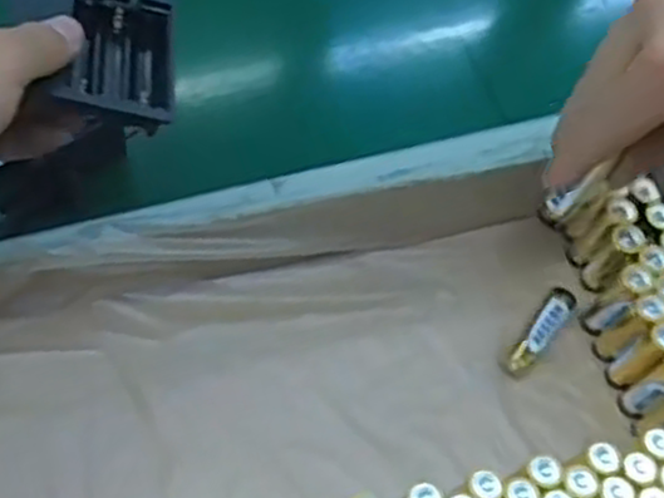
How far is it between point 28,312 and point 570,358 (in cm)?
25.8

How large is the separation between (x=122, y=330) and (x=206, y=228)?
0.063 meters

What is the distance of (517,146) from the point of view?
18.83 inches

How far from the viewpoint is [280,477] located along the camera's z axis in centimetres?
38.5

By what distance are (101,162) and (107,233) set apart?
0.314 feet

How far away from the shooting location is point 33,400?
1.263ft

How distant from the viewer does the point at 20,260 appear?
1.183 ft

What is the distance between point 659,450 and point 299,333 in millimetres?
155

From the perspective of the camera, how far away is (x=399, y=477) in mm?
398

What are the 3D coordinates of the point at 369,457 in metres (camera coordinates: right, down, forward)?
(0.016, 0.093, 0.398)

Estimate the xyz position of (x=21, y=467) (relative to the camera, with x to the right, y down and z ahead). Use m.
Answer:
(-0.136, 0.096, 0.371)

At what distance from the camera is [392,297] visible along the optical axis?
429mm

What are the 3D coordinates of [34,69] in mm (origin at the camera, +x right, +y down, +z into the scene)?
(-115, -69, 330)

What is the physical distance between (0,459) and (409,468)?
0.181 m

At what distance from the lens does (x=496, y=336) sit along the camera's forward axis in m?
0.431

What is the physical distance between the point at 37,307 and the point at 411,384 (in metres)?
0.177

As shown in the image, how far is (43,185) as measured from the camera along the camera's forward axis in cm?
43.8

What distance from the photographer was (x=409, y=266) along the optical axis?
1.446 ft
